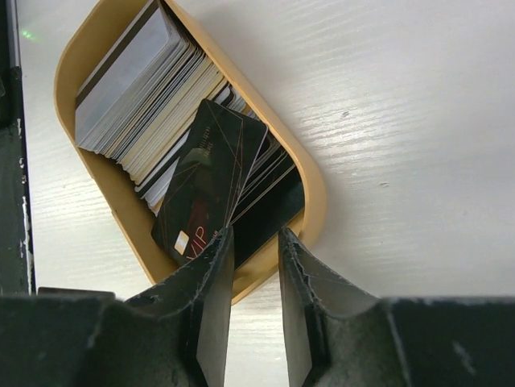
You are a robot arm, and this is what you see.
1. Guess the length of the black card @ <219, 151>.
0.084 metres
2. Camera-to-oval tan tray @ <110, 18> range?
0.211 metres
3. Where along the depth axis is the black card @ <219, 151>, counting from the camera?
0.176 metres
